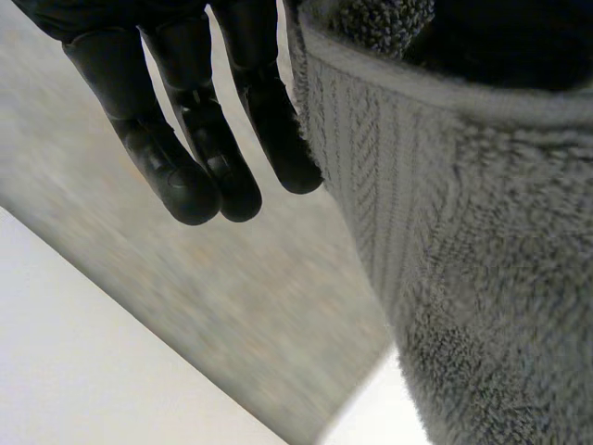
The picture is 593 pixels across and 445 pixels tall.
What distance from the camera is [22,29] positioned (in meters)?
0.737

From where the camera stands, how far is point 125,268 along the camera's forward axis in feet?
2.348

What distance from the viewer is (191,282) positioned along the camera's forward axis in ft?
2.348

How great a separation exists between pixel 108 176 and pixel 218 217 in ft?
0.770

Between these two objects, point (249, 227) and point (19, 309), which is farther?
point (249, 227)

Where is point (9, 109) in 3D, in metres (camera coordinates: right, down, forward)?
(-0.582, -0.234, 0.729)

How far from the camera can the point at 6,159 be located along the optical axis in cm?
72.4

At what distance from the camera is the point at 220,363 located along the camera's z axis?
0.711 m

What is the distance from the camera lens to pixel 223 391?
2.270 feet

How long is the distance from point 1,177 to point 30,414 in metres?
0.506

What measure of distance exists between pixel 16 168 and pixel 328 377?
2.463 feet

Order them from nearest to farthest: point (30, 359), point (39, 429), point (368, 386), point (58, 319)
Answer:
point (39, 429)
point (30, 359)
point (58, 319)
point (368, 386)

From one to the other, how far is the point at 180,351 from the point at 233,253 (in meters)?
0.219

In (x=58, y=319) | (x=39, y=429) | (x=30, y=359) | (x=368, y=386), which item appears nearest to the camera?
(x=39, y=429)

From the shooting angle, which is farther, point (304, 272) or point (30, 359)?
point (304, 272)

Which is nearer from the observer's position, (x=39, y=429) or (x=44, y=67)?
(x=39, y=429)

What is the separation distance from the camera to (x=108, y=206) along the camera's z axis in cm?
72.0

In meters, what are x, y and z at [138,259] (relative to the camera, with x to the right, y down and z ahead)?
(-0.314, 0.066, 0.716)

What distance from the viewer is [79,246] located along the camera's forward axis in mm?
717

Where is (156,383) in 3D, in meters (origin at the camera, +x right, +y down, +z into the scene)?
(-0.232, 0.260, 0.594)

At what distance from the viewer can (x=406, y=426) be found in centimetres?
49.1

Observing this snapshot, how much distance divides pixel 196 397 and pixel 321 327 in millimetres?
258

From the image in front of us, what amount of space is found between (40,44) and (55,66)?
0.055 m
